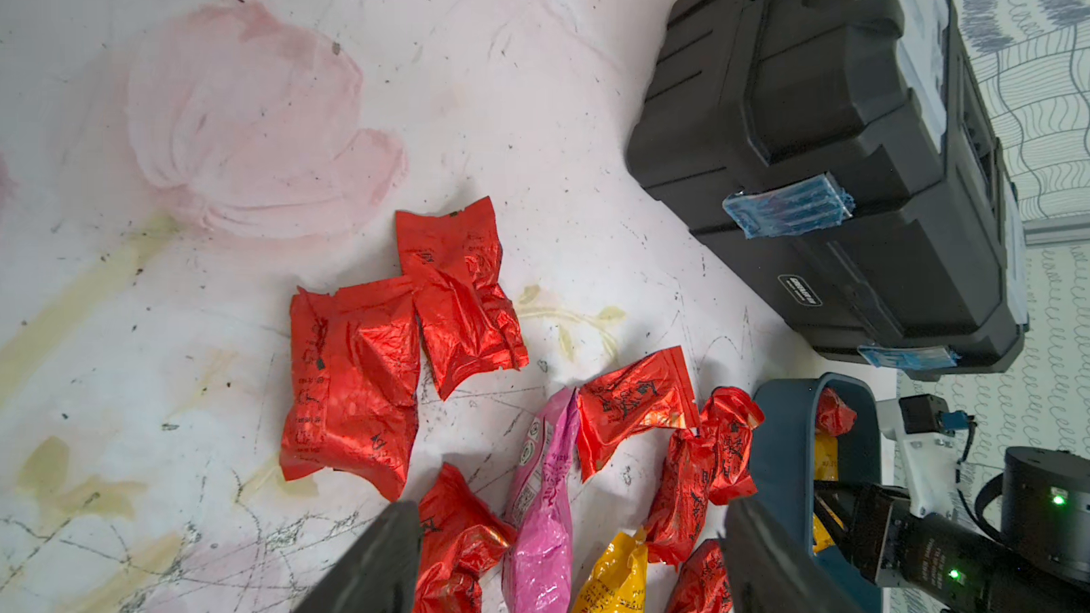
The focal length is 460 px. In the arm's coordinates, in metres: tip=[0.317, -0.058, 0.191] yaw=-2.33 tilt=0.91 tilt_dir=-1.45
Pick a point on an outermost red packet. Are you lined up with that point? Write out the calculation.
Outermost red packet: at (700, 595)
Where the gripper would land if it went straight down: (373, 441)
Offset right in the picture ≈ 0.244 m
Offset up in the picture ≈ -0.128 m
Picture right, in the arm's axes = (cos(yaw), sin(yaw)) = (cos(-2.33), sin(-2.33)) = (-0.688, -0.725)
Picture up, in the arm's axes = (-sin(yaw), cos(yaw)) = (0.725, -0.688)
Move = offset right · picture right + offset up · picture up = 0.244 · (-0.688, -0.725) + (-0.128) · (0.725, -0.688) = (-0.261, -0.089) m
Target = tip + move = (0.317, -0.058) + (-0.261, -0.089) = (0.056, -0.147) m
Length of the move = √((-0.261)² + (-0.089)²) = 0.276 m
Lined up (within 0.02 m)? 0.276 ≥ 0.02, so no
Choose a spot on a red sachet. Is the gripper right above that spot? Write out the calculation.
Red sachet: at (352, 417)
Where the gripper would land if it went straight down: (373, 441)
Offset right in the picture ≈ -0.008 m
Offset up in the picture ≈ 0.010 m
Picture right, in the arm's axes = (cos(yaw), sin(yaw)) = (cos(-2.33), sin(-2.33)) = (-0.688, -0.725)
Picture up, in the arm's axes = (-sin(yaw), cos(yaw)) = (0.725, -0.688)
Move = offset right · picture right + offset up · picture up = -0.008 · (-0.688, -0.725) + 0.010 · (0.725, -0.688) = (0.013, -0.001) m
Target = tip + move = (0.317, -0.058) + (0.013, -0.001) = (0.330, -0.059) m
Length of the move = √(0.013² + (-0.001)²) = 0.013 m
Lined up (within 0.02 m)? 0.013 < 0.02, so yes
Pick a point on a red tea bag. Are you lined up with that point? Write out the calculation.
Red tea bag: at (465, 536)
Where the gripper would land if it went straight down: (373, 441)
Offset right in the picture ≈ 0.048 m
Offset up in the picture ≈ -0.047 m
Picture right, in the arm's axes = (cos(yaw), sin(yaw)) = (cos(-2.33), sin(-2.33)) = (-0.688, -0.725)
Picture up, in the arm's axes = (-sin(yaw), cos(yaw)) = (0.725, -0.688)
Move = offset right · picture right + offset up · picture up = 0.048 · (-0.688, -0.725) + (-0.047) · (0.725, -0.688) = (-0.067, -0.002) m
Target = tip + move = (0.317, -0.058) + (-0.067, -0.002) = (0.250, -0.060) m
Length of the move = √((-0.067)² + (-0.002)²) = 0.067 m
Lined up (within 0.02 m)? 0.067 ≥ 0.02, so no
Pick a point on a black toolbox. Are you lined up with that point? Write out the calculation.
Black toolbox: at (782, 98)
Where the gripper would land if it went straight down: (373, 441)
Offset right in the picture ≈ 0.180 m
Offset up in the picture ≈ 0.169 m
Picture right, in the arm's axes = (cos(yaw), sin(yaw)) = (cos(-2.33), sin(-2.33)) = (-0.688, -0.725)
Picture up, in the arm's axes = (-sin(yaw), cos(yaw)) = (0.725, -0.688)
Move = offset right · picture right + offset up · picture up = 0.180 · (-0.688, -0.725) + 0.169 · (0.725, -0.688) = (-0.001, -0.247) m
Target = tip + move = (0.317, -0.058) + (-0.001, -0.247) = (0.316, -0.305) m
Length of the move = √((-0.001)² + (-0.247)²) = 0.247 m
Lined up (within 0.02 m)? 0.247 ≥ 0.02, so no
